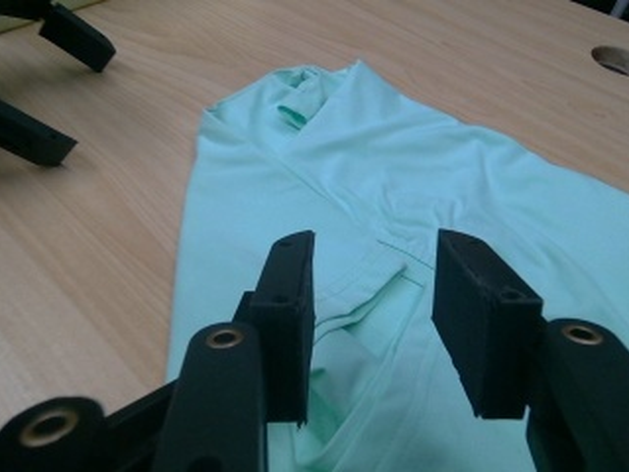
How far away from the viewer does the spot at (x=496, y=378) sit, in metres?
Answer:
0.076 m
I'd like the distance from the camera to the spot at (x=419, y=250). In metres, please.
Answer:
0.218 m
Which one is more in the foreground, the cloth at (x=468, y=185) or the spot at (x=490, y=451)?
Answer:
the spot at (x=490, y=451)
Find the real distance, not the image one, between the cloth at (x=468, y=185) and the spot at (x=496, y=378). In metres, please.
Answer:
0.189 m
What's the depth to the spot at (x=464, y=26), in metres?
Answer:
0.378 m
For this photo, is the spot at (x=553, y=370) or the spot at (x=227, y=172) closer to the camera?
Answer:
the spot at (x=553, y=370)
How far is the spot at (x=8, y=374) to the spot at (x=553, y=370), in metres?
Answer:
0.194 m
